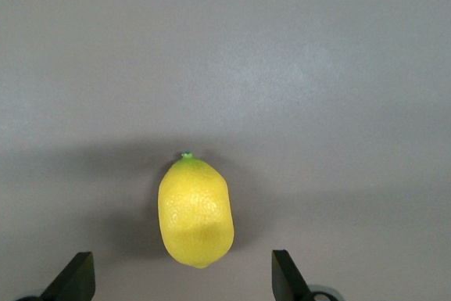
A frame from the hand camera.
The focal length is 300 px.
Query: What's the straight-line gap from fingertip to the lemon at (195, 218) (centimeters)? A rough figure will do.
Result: Approximately 5 cm
